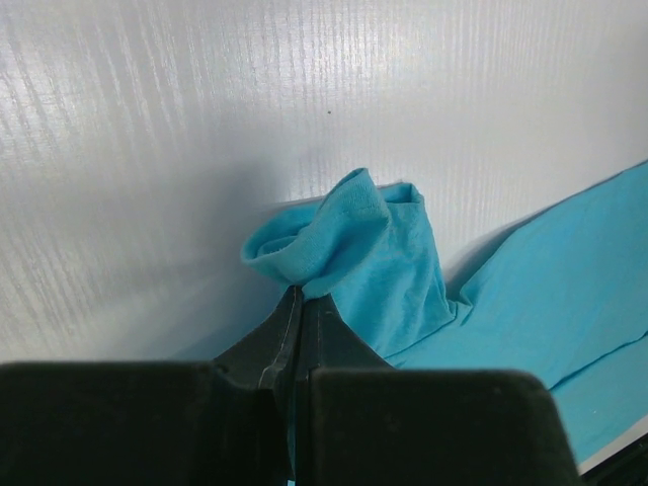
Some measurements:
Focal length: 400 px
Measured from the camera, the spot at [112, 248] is 15 cm away.
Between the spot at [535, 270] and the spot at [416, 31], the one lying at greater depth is the spot at [535, 270].
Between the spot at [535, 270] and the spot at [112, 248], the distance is 24 cm.
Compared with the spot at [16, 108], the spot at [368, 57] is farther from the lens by 4 cm.
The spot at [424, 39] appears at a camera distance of 17 cm.
